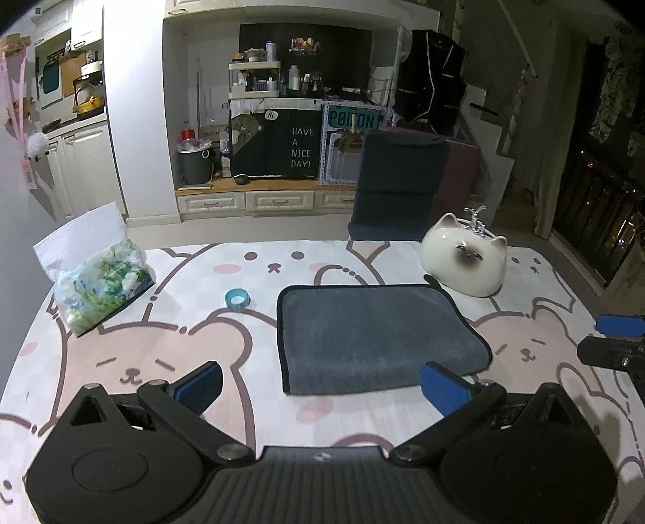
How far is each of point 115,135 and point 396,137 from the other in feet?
5.85

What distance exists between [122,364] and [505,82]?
2.59 meters

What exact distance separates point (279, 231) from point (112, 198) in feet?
4.43

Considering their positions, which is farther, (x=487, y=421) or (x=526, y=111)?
(x=526, y=111)

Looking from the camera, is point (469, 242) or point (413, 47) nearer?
point (469, 242)

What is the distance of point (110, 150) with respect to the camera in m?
1.53

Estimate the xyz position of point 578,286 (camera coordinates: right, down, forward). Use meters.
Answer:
(2.165, -0.071, 1.859)

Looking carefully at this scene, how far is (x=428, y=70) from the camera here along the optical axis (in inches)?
55.75

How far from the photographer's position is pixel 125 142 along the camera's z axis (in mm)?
1509

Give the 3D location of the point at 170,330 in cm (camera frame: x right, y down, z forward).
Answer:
(-22.7, 5.4, 41.0)

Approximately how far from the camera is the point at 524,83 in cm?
146.4

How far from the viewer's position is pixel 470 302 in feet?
1.67

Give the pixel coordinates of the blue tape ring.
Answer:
(237, 298)

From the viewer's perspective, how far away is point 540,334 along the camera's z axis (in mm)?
460

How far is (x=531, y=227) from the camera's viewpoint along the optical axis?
242.5cm

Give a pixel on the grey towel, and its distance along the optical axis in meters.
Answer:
(374, 338), 0.422 meters

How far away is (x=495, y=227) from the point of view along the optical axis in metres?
2.39

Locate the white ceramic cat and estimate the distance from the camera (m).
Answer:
[463,261], 0.489 m

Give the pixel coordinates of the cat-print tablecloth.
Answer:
[282,406]

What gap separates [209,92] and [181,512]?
2.48 m

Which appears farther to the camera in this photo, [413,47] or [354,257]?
[413,47]
